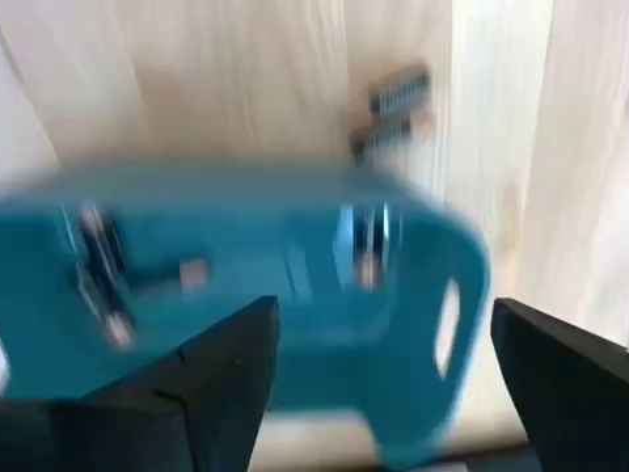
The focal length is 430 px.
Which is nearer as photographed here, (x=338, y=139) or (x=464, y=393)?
(x=338, y=139)

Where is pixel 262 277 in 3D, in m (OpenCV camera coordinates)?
(-0.029, 0.024, 0.245)

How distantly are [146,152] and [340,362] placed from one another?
0.550 feet

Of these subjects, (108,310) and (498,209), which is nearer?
(498,209)

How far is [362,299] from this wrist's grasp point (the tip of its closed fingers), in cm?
15.1

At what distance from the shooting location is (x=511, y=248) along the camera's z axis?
242mm

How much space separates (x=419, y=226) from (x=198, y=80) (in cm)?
12.8

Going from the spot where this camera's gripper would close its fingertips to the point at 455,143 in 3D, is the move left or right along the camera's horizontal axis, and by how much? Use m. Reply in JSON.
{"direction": "right", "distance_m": 0.051}

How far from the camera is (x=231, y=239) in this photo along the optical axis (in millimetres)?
232

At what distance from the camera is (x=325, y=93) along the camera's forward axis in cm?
19.5

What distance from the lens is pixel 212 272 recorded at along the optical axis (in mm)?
242

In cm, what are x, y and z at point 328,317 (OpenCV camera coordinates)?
(0.9, 5.1, 26.3)

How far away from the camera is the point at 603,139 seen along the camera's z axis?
0.209 m

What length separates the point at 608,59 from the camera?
0.620 ft

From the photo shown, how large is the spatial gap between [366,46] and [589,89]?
4.42 inches

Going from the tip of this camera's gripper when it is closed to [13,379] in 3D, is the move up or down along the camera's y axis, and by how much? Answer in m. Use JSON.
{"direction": "down", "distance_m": 0.045}

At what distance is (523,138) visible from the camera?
20.8 centimetres

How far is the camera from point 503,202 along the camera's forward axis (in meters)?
0.226

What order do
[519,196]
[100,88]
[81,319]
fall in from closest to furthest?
[100,88]
[519,196]
[81,319]

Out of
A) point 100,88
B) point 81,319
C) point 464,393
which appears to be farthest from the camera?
point 464,393

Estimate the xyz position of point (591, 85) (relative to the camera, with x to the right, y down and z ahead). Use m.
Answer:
(0.135, -0.073, 0.195)

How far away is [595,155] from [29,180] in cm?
28.6

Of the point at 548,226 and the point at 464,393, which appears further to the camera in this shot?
the point at 464,393

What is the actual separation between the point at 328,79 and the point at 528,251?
6.07 inches

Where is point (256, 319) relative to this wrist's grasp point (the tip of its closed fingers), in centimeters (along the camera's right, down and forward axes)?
(-3.2, -0.2, -1.9)

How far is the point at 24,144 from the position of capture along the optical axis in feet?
0.672

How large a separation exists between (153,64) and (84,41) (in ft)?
0.090
